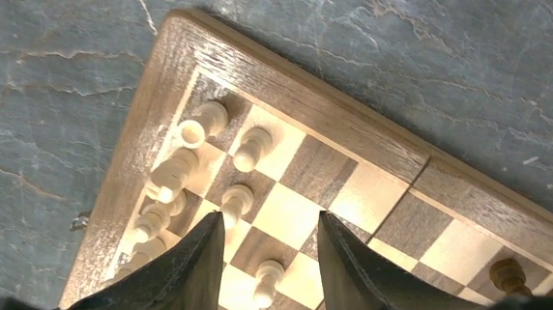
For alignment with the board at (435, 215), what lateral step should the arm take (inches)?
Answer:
It's 3.3 in right.
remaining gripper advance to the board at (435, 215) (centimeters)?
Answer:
Roughly 3.5 cm.
